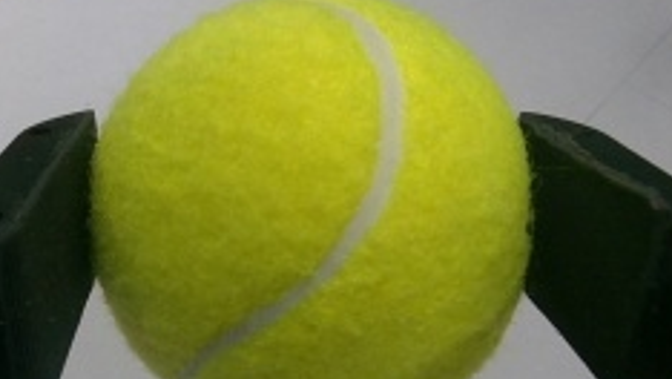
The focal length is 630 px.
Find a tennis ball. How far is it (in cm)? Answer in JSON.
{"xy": [311, 179], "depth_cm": 8.0}
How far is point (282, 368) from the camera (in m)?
0.085
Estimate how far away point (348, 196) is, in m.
0.080
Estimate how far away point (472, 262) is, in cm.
8.5
